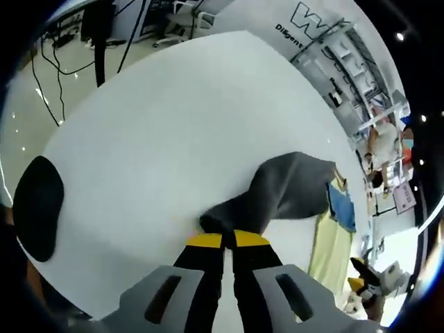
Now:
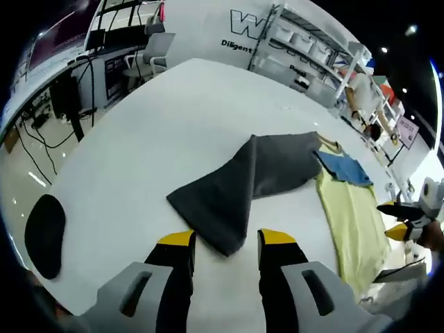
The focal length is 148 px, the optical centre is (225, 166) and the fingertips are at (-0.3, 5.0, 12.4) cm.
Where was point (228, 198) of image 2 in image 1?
[252, 214]
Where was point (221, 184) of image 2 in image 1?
[250, 198]
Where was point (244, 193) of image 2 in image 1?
[267, 210]
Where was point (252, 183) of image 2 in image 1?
[278, 202]
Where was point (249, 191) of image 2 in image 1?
[272, 210]
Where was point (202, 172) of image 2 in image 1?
[235, 175]
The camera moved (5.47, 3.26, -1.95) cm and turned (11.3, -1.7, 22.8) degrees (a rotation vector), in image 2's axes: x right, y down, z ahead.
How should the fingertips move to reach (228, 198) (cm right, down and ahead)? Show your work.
Same point in image 1: (252, 214)
Lens distortion: small
With the camera's turn undone = (252, 214) rotated by (-11.3, 1.7, -22.8) degrees = (283, 232)
Disparity in x = 283 - 228 = 55 px
Pixels from centre = 283 - 225 = 58 px
Depth = (focal length * move right - pixels from centre * move ahead) / disparity = (148 * 5.47 - 58 * (-1.95)) / 55 = (809.56 - (-113.1)) / 55 = 922.66 / 55 = 16.8 cm
Right of the camera = (x - centre x) * depth / focal length = (228 - 225) * 16.8 / 148 = 0.3 cm
Down from the camera = (y - centre y) * depth / focal length = (198 - 166) * 16.8 / 148 = 3.6 cm
From the fingertips = (right, down, depth) - fingertips = (0.3, 3.6, 16.8) - (-0.3, 5.0, 12.4) = (0.6, -1.4, 4.4) cm
If I closed now, would that point be between the fingertips? no
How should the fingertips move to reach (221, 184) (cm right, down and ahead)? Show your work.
Same point in image 1: (250, 198)
Lens distortion: small
With the camera's turn undone = (250, 198) rotated by (-11.3, 1.7, -22.8) degrees = (273, 216)
Disparity in x = 273 - 221 = 52 px
Pixels from centre = 273 - 225 = 48 px
Depth = (focal length * move right - pixels from centre * move ahead) / disparity = (148 * 5.47 - 48 * (-1.95)) / 52 = (809.56 - (-93.6)) / 52 = 903.16 / 52 = 17.4 cm
Right of the camera = (x - centre x) * depth / focal length = (221 - 225) * 17.4 / 148 = -0.5 cm
Down from the camera = (y - centre y) * depth / focal length = (184 - 166) * 17.4 / 148 = 2.1 cm
From the fingertips = (right, down, depth) - fingertips = (-0.5, 2.1, 17.4) - (-0.3, 5.0, 12.4) = (-0.2, -2.9, 5.0) cm
If I closed now, would that point be between the fingertips? no
